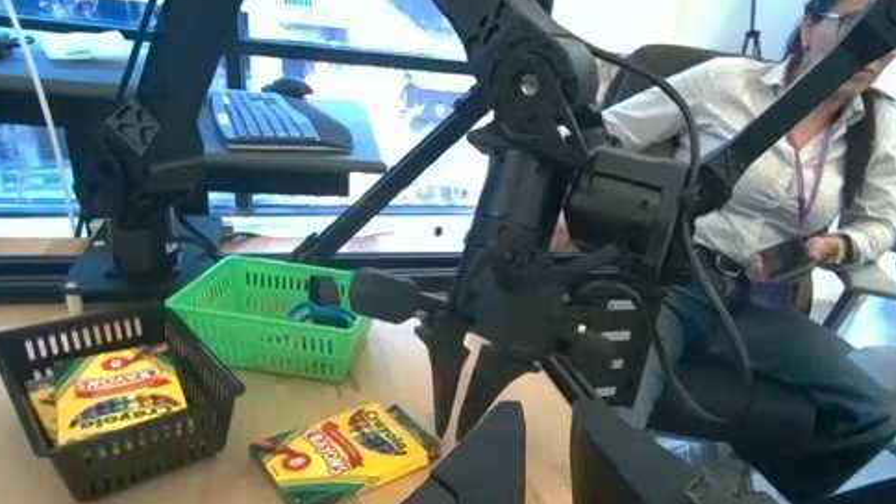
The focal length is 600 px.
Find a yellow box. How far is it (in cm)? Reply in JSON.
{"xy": [119, 390], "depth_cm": 39.2}
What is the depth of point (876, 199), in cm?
105.5
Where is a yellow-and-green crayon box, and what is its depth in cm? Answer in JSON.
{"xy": [337, 458], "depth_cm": 39.5}
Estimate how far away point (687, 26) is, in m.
2.964
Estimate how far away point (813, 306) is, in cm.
115.6
